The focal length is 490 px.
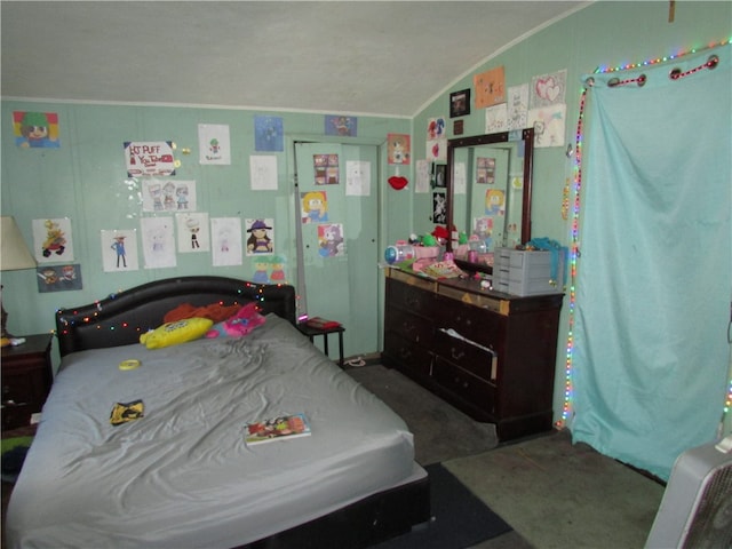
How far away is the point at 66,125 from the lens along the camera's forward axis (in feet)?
11.8

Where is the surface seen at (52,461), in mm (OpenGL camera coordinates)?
(-1236, -736, -1929)

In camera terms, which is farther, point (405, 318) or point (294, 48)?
point (405, 318)

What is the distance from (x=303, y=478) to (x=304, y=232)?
277 cm

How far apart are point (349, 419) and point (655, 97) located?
7.39ft

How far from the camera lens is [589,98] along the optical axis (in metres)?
2.93

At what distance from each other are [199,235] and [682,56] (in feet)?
11.2

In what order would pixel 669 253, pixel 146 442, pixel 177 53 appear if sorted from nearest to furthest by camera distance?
1. pixel 146 442
2. pixel 669 253
3. pixel 177 53

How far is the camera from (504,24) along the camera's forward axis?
315 cm

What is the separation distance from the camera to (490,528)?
2.34 metres

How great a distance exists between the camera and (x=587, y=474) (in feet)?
9.12

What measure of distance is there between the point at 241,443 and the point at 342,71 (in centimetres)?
281

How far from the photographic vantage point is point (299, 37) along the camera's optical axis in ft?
10.3

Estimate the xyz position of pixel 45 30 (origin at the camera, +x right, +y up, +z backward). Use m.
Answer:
(-1.81, 1.38, -2.77)

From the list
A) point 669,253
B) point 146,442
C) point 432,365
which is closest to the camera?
point 146,442

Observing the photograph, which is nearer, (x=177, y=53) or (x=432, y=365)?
(x=177, y=53)

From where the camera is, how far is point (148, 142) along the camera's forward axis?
12.5 ft

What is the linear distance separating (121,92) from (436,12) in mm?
2312

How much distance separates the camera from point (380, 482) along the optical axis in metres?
2.10

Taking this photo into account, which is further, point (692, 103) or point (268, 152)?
point (268, 152)

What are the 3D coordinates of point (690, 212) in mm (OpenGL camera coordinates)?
(1597, 307, -2414)

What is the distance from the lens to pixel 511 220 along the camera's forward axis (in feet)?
11.5

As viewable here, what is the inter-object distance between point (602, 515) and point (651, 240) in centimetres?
143
